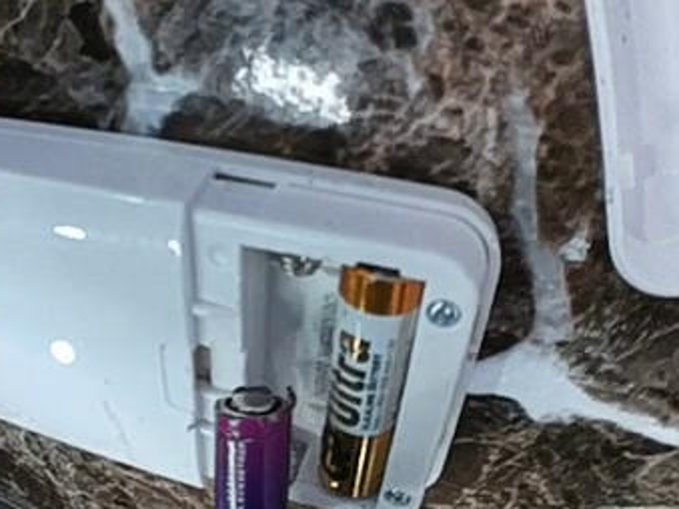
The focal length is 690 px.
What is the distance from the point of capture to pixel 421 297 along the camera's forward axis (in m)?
0.077

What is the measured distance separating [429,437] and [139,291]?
0.140 feet

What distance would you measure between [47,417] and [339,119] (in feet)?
0.227

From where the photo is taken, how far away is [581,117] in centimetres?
7.5

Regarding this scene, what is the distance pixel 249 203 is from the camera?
77mm

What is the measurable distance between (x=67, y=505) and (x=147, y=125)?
0.115 metres

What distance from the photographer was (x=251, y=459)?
0.084 metres

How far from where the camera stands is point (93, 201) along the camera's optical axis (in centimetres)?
7.8

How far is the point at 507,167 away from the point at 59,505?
0.142 meters

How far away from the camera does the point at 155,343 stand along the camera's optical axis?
8.7 centimetres

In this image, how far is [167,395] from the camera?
0.093 meters

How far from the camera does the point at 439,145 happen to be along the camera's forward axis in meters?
0.081

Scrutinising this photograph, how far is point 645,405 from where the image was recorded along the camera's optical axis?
0.315 feet

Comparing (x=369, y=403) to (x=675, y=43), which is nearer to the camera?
(x=675, y=43)

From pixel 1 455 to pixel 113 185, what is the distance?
0.369 ft

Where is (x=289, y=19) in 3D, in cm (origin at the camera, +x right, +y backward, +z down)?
(-0.5, -7.7, -2.7)

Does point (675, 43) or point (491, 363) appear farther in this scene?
point (491, 363)

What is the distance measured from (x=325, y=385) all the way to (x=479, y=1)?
0.057 metres

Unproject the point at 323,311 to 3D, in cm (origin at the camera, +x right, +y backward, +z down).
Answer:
(-0.2, -9.0, 0.7)

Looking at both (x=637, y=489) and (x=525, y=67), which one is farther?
(x=637, y=489)

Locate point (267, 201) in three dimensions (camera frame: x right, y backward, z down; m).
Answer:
(-0.008, -0.078, -0.006)
